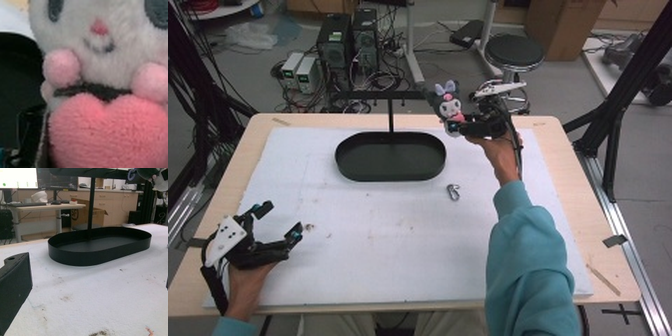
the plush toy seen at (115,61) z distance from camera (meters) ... 0.092
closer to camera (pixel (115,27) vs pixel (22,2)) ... pixel (115,27)
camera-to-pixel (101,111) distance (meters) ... 0.087
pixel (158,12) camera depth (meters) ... 0.087
